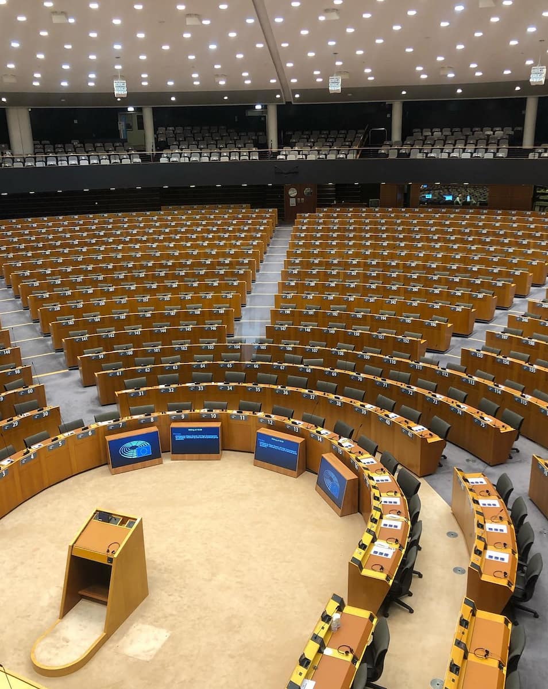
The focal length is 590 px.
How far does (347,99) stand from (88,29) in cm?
1246

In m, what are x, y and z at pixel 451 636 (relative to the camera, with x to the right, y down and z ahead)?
(1.78, 2.94, 5.95)

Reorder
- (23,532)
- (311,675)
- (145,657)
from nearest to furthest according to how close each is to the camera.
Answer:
(311,675)
(145,657)
(23,532)

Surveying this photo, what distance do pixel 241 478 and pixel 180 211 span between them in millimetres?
15670

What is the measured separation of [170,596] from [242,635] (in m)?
1.05

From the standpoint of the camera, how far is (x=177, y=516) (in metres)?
8.36

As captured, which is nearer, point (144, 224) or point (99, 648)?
point (99, 648)

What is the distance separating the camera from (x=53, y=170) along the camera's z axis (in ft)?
69.3

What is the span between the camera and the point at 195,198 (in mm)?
25516

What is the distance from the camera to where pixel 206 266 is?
56.5 ft

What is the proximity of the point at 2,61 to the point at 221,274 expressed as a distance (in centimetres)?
845

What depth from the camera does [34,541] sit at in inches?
308

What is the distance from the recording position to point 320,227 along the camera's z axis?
20203 mm

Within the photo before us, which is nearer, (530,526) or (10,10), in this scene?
(530,526)

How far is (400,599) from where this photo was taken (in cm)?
636

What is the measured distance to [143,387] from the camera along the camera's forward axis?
11.7 m

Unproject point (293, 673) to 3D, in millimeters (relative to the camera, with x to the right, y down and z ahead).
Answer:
(157, 2609, 4676)

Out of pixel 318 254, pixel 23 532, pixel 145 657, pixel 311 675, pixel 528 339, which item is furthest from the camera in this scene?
pixel 318 254

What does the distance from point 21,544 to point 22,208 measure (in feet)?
63.7

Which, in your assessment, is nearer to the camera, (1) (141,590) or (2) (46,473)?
(1) (141,590)

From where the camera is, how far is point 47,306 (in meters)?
14.7

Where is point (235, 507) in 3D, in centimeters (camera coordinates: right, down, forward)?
(-55, 236, 855)

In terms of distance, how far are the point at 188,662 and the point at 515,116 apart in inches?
968
